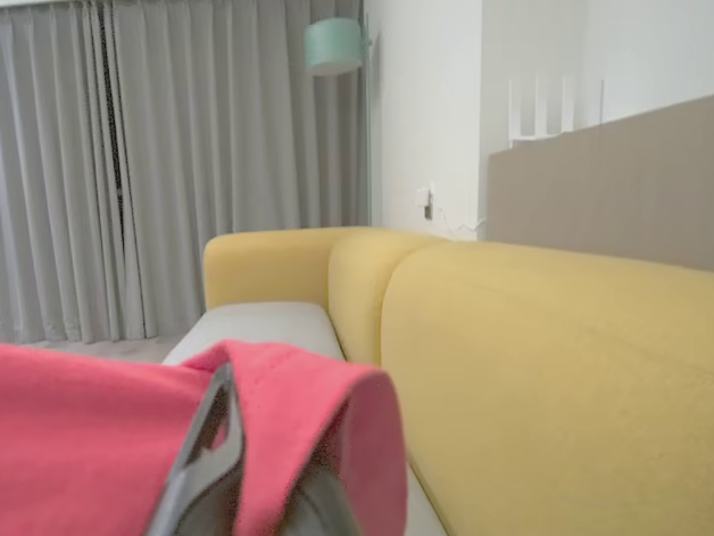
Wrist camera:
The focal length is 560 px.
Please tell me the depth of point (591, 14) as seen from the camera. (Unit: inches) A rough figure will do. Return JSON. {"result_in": 64}
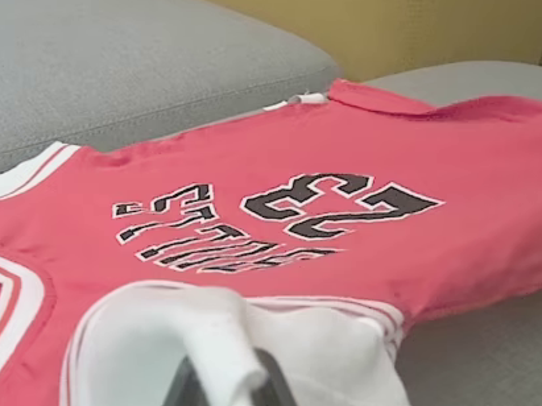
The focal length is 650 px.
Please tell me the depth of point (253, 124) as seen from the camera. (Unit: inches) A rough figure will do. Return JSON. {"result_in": 20}
